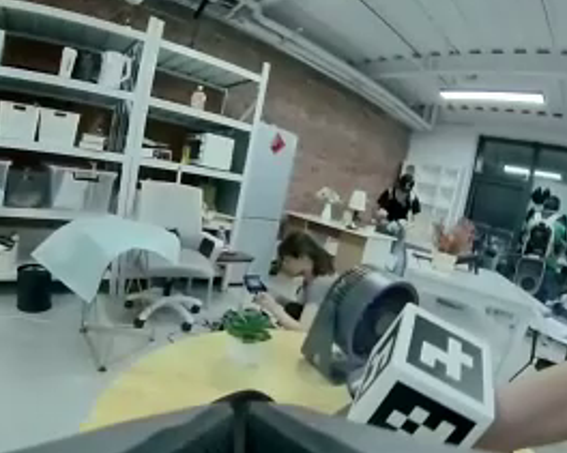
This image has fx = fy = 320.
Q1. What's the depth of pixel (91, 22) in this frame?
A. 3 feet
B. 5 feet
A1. B.

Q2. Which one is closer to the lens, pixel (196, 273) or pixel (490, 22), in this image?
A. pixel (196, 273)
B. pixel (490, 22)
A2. A.

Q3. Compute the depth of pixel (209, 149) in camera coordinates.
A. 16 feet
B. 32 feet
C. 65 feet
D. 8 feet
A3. D.

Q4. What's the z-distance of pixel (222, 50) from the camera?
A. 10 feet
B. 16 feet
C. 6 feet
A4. A.

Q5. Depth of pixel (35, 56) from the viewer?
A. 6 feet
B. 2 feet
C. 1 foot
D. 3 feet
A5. A.

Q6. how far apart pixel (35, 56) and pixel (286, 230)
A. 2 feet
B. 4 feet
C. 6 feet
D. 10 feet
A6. D.

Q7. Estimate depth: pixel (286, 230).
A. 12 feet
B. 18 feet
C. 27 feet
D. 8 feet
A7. A.

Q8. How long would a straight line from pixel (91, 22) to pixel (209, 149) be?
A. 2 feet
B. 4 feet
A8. B.

